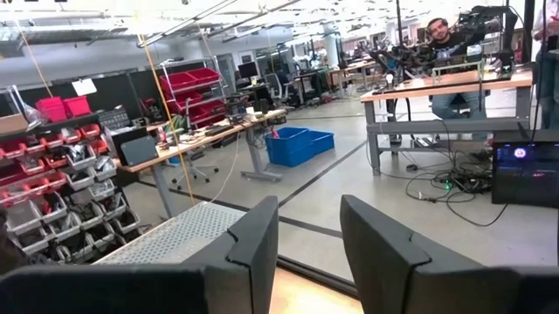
The actual distance between the point at <492, 108> and the point at <19, 64> is close to 5.63 metres.
The actual distance between the point at <311, 23> and the point at <68, 45> is close to 4.07 metres.
The actual distance between the point at <34, 127> and the point at <515, 188> is close to 3.23 metres.
The camera's distance to the point at <19, 64> comes out to 3.83 metres.
Of the point at <34, 127> and the point at <492, 108>, the one with the larger depth is the point at <492, 108>.
Of the point at <515, 188> and the point at <68, 45>, the more remote from the camera is the point at <68, 45>.
The point at <234, 29> appears at a camera distance of 5.21 metres.
